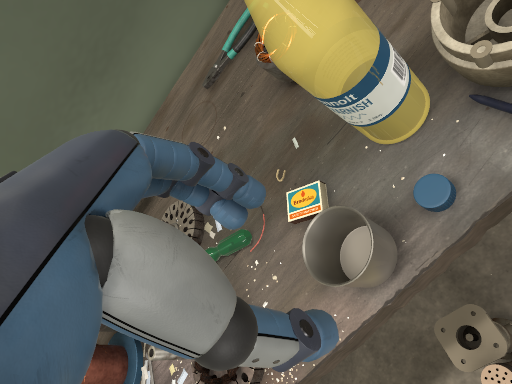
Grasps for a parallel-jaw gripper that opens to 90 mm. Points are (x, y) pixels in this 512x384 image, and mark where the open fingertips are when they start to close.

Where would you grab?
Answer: [[338, 294], [365, 206]]

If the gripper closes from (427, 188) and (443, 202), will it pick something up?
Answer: No

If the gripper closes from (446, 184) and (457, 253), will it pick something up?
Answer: No

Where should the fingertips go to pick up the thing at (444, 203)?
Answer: [[416, 217], [458, 171]]

